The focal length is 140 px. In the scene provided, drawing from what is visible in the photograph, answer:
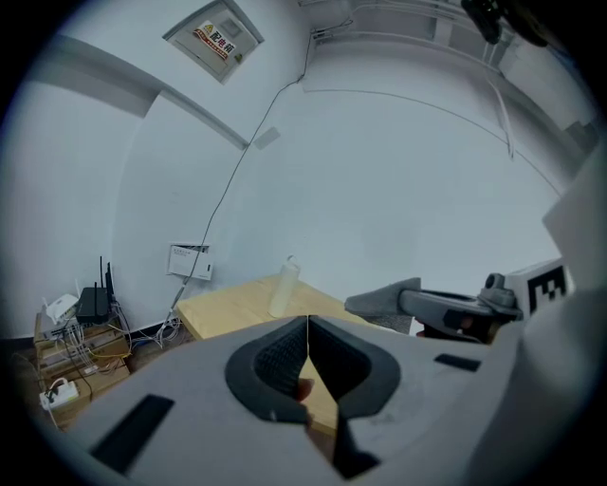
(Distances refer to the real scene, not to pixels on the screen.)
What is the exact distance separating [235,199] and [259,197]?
0.765 ft

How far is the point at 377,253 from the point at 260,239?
0.711m

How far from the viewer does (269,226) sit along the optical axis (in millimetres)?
898

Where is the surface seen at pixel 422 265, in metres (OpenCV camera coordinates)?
(0.580, 0.112, 0.584)

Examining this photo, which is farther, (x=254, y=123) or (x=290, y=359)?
(x=254, y=123)

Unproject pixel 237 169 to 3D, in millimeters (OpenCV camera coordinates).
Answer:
(-490, -535, 922)

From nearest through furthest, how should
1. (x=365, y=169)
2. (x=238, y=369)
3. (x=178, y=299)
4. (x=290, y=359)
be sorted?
(x=238, y=369) < (x=290, y=359) < (x=365, y=169) < (x=178, y=299)

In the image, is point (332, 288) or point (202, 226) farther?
point (202, 226)

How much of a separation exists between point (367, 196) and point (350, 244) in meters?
0.269

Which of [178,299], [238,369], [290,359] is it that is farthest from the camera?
[178,299]

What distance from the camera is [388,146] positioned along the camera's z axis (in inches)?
25.35

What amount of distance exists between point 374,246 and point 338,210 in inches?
10.44

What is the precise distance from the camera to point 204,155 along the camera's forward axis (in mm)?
675

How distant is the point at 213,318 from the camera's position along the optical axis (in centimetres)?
31.2

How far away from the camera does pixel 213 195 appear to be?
2.763 feet

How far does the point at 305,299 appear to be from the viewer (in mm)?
613

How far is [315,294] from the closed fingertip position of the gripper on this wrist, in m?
0.630

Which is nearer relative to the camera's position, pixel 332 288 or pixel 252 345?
pixel 252 345

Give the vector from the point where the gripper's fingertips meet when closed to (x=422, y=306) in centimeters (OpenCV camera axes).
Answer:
(11.8, 1.5, 1.1)

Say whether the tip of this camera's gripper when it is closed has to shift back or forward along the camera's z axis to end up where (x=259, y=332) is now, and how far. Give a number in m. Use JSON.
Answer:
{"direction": "back", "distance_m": 0.033}

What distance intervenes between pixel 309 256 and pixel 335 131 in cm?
79.3

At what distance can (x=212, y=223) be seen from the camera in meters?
0.912

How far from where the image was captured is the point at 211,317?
31.1 cm

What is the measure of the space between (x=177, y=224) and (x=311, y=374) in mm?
976

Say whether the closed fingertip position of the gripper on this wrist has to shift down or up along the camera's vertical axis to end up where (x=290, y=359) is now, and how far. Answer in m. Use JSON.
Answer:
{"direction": "down", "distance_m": 0.020}

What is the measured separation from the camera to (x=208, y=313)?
31.8cm

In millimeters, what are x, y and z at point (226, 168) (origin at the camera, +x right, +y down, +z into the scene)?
(-537, -509, 844)
